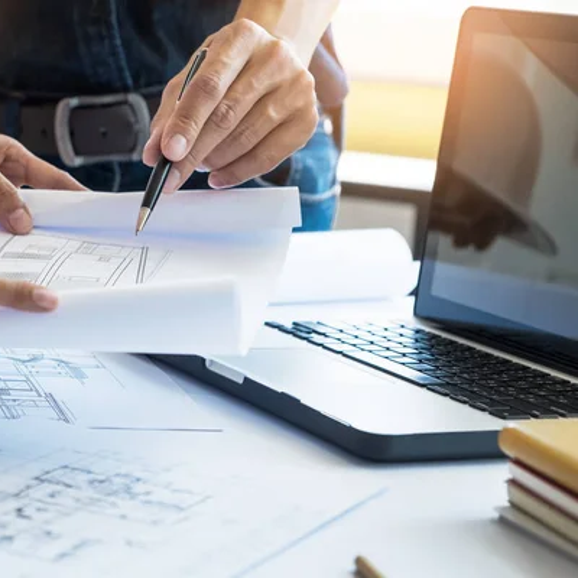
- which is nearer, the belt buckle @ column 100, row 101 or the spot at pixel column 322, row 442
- The spot at pixel column 322, row 442.
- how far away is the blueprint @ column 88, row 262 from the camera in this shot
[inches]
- 47.0 in.
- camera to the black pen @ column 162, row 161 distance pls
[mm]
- 1245 mm.
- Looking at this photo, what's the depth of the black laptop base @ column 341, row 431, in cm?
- 110.3 cm.
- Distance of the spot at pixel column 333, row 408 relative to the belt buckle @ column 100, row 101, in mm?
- 463 mm.
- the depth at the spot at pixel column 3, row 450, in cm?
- 107.8 cm.
